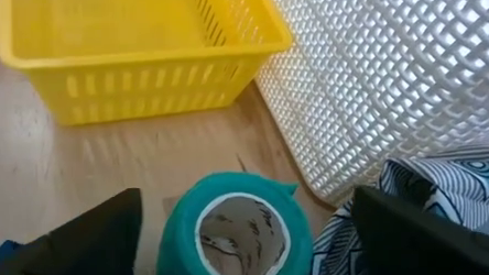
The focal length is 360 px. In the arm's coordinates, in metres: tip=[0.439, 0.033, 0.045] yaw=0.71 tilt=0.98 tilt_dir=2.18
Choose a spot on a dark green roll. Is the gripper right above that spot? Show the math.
Dark green roll: at (236, 246)
Where the gripper would land: (248, 223)
Error right in the picture ≈ 0.003 m
Error up in the picture ≈ 0.007 m, after correcting for the viewing angle (in raw pixels, the point is below the landing spot)
Picture right, in the arm's axes = (cos(yaw), sin(yaw)) = (cos(0.71), sin(0.71)) = (0.758, 0.652)
Picture up, in the arm's axes = (-sin(yaw), cos(yaw)) = (-0.652, 0.758)
Move = error right * picture right + error up * picture up = 0.003 * (0.758, 0.652) + 0.007 * (-0.652, 0.758) = (-0.002, 0.007) m
Goal = tip + move = (0.439, 0.033) + (-0.002, 0.007) = (0.437, 0.040) m
Distance to move = sqrt((-0.002)^2 + 0.007^2) = 0.007 m
Lined up (within 0.02 m)? 0.007 < 0.02, so yes
